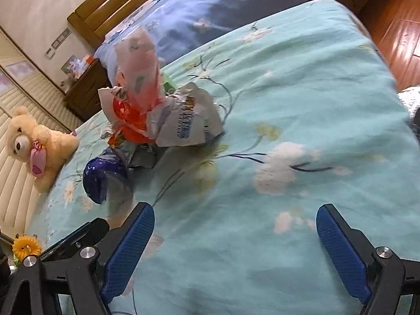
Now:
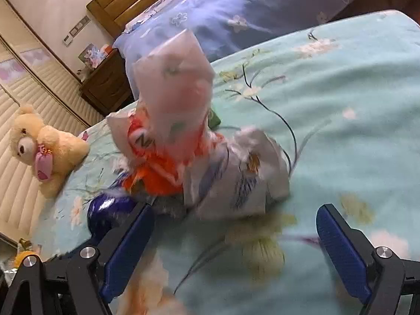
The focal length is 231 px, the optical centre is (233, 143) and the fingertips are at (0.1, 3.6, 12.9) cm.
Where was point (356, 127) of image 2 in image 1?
[273, 81]
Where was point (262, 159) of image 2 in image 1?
[196, 101]
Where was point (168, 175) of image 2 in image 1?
[140, 130]
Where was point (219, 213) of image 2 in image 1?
[171, 141]
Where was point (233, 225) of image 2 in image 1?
[186, 160]
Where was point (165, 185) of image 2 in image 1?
[138, 137]
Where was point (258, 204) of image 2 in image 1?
[200, 136]
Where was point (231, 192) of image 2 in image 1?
[176, 123]
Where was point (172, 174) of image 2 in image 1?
[143, 129]
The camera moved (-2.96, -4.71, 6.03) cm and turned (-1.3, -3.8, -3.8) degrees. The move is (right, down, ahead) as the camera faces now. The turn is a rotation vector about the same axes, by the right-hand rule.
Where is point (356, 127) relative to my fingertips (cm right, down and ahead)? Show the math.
In image 1: (273, 81)
Lens distortion: too large to triangulate
Depth by eye ≈ 14.0 cm
Right of the camera ≈ 8.3 cm
Down from the camera ≈ -1.1 cm
From the fingertips = (right, down, depth) − fingertips = (8.3, -1.1, 14.0) − (0.1, 3.6, 12.9) = (8.2, -4.7, 1.1) cm
Between the fingers? no
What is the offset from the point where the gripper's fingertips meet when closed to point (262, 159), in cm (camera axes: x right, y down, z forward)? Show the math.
In image 1: (196, 101)
Lens distortion: small
With the camera's turn undone = (196, 101) rotated by (1.3, 3.8, 3.8) degrees = (214, 94)
Disparity in y = 94 − 159 = -65 px
Pixels from centre = 94 − 143 = -49 px
Depth = (focal length × move down − pixels from centre × move ahead) / disparity = (231 × (-4.71) − (-49) × 6.03) / (-65) = (-1088.01 − (-295.47)) / (-65) = -792.54 / (-65) = 12.2 cm
Right of the camera = (x − centre x) × depth / focal length = (262 − 233) × 12.2 / 231 = 1.5 cm
Down from the camera = (y − centre y) × depth / focal length = (159 − 143) × 12.2 / 231 = 0.8 cm
From the fingertips = (right, down, depth) − fingertips = (1.5, 0.8, 12.2) − (0.1, 3.6, 12.9) = (1.4, -2.8, -0.7) cm
Between the fingers? no
